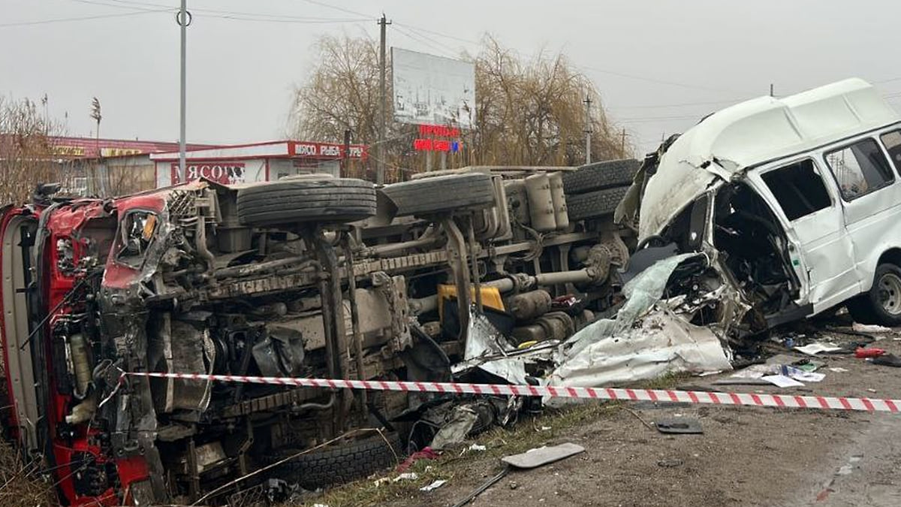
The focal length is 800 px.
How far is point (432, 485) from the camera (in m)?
4.000
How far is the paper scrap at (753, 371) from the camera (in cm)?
606.2
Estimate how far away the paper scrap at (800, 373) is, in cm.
596.9
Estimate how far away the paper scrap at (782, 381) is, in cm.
576.2
